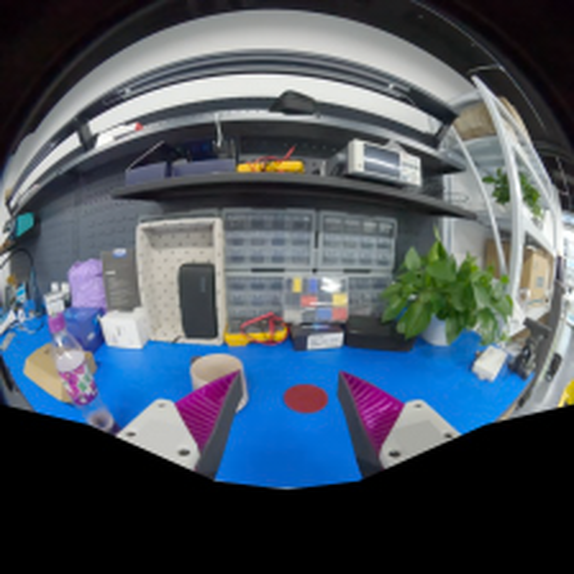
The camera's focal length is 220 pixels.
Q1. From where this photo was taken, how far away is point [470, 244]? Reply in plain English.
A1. The depth is 82.1 centimetres.

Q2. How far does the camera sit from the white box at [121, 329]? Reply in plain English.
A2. Its depth is about 50.4 centimetres.

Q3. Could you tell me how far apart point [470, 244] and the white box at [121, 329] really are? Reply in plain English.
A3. Roughly 146.4 centimetres.

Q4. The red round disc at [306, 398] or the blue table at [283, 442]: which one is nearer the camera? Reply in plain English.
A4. The blue table is closer.

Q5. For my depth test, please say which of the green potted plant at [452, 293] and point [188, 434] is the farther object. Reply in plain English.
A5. I'd go with the green potted plant at [452, 293].

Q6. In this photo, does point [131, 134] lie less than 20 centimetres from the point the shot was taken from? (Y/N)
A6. N

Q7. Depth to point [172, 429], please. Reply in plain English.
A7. Somewhere near 7.2 centimetres.

